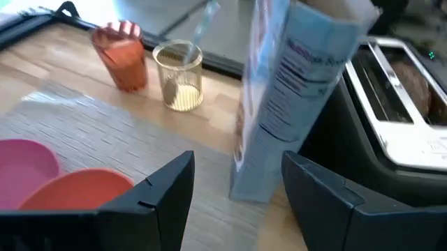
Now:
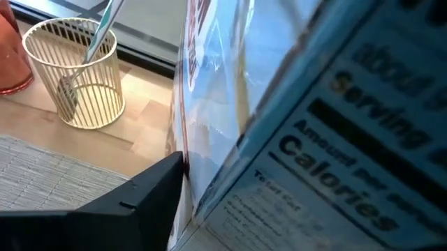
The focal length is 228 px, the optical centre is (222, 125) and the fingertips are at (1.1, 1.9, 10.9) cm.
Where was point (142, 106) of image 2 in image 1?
[214, 96]
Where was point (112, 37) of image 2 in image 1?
[199, 51]
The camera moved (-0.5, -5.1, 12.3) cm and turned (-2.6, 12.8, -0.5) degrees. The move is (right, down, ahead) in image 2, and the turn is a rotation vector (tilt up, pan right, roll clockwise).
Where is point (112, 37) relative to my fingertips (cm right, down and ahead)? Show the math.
Same point in image 1: (199, 51)
Lens distortion: small
Corrected for the turn = (199, 51) rotated by (2.6, -12.8, 0.5) degrees = (145, 35)
Disparity in x = 145 - 112 = 33 px
Pixels from centre = 145 - 222 = -77 px
Depth = (focal length * move right - pixels from centre * move ahead) / disparity = (228 * (-0.5) - (-77) * 12.3) / 33 = (-114 - (-947.1)) / 33 = 833.1 / 33 = 25.2 cm
Right of the camera = (x - centre x) * depth / focal length = (112 - 222) * 25.2 / 228 = -12.2 cm
Down from the camera = (y - centre y) * depth / focal length = (37 - 125) * 25.2 / 228 = -9.7 cm
From the fingertips = (right, down, depth) - fingertips = (-12.2, -9.7, 25.2) - (1.1, 1.9, 10.9) = (-13.3, -11.6, 14.3) cm
Between the fingers? no
